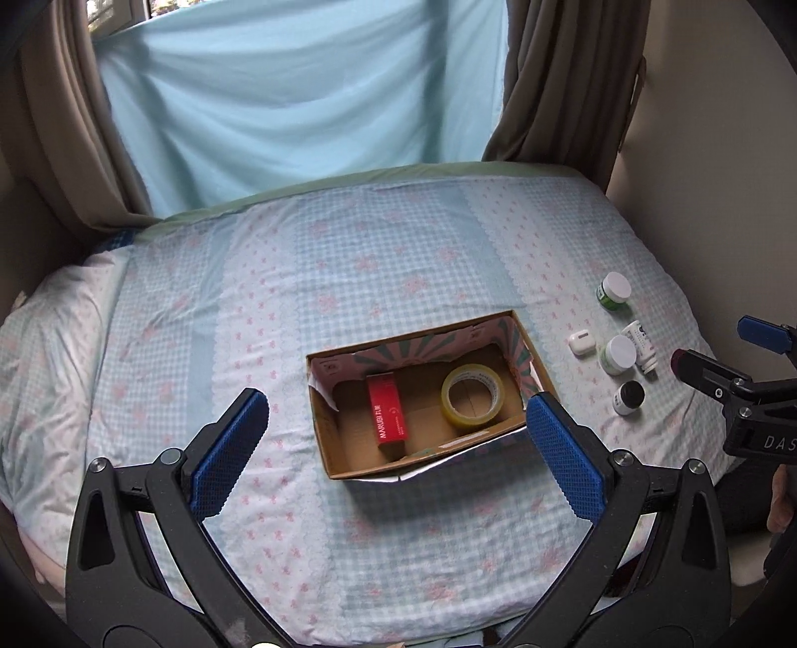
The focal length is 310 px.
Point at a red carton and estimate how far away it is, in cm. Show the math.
Position in the image: (388, 416)
Edges: (373, 419), (403, 413)
Span in the image = √((403 - 373)² + (419 - 413)²) = 31 px
Real span ≈ 4.3 cm
Depth = focal length · real span / span in the image = 310 · 4.3 / 31 = 43.0 cm
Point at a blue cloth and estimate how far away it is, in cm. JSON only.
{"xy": [299, 100], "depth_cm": 75.5}
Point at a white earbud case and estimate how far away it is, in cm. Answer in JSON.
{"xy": [582, 343], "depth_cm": 49.8}
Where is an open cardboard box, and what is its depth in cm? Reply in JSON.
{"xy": [537, 379], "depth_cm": 39.5}
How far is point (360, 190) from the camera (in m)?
0.74
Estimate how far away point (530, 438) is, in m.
0.42
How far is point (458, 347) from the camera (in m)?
0.47
